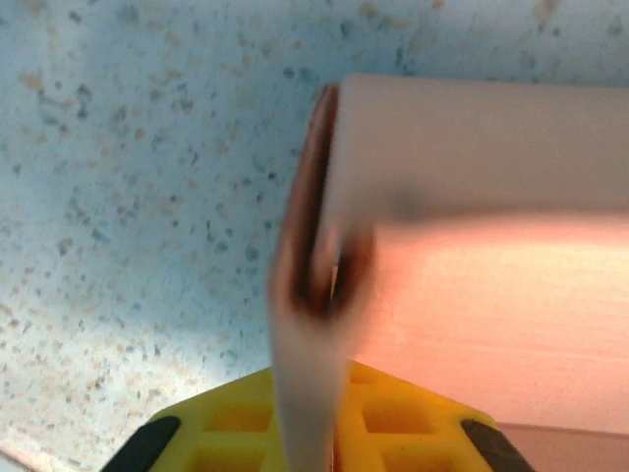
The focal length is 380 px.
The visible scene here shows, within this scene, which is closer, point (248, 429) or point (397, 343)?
point (248, 429)

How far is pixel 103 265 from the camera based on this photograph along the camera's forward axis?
0.308ft

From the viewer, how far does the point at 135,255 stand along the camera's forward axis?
0.091m

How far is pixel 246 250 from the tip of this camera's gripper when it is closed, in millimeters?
36

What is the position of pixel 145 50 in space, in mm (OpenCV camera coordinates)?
(-29, -32, 65)

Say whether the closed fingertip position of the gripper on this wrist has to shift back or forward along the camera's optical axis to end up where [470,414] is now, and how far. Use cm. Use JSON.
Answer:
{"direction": "back", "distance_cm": 2.9}

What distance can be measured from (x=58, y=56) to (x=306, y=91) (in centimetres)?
4.4

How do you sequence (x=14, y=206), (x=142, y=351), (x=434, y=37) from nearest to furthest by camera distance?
(x=434, y=37) → (x=14, y=206) → (x=142, y=351)

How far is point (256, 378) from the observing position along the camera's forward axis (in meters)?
0.077

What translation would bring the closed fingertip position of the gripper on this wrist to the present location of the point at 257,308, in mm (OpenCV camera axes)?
(-16, -16, 5)

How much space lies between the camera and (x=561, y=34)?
0.059m

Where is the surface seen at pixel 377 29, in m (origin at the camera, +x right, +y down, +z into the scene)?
(0.010, -0.033, 0.060)

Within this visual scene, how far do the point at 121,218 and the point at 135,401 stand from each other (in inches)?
2.94

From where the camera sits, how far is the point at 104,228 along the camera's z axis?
0.286ft

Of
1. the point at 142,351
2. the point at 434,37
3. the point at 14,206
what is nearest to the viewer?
the point at 434,37

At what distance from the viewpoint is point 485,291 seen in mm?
80

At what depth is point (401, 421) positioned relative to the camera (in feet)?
0.220

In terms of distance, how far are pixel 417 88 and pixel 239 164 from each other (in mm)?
36

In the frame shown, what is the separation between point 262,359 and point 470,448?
66mm

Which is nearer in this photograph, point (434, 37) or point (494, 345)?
point (434, 37)

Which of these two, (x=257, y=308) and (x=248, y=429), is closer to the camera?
(x=248, y=429)

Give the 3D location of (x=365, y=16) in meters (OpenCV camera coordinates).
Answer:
(0.008, -0.034, 0.059)

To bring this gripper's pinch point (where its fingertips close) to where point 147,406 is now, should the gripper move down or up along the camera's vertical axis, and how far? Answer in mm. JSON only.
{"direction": "down", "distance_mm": 24}

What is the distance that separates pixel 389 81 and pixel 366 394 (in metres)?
0.055

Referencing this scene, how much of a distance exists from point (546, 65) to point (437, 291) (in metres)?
0.046

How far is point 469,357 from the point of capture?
3.70 inches

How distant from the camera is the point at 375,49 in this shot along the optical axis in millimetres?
62
